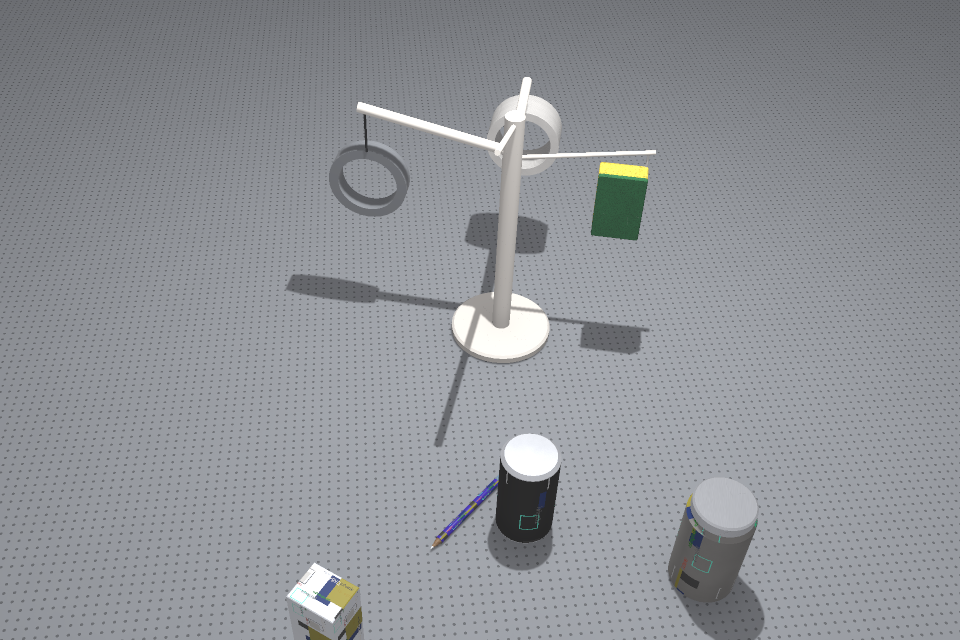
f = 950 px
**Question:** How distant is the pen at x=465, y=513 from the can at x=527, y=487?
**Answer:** Approximately 0.12 m.

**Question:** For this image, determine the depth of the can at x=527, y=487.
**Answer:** Approximately 1.01 m.

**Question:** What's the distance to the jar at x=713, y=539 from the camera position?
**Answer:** Approximately 0.96 m.

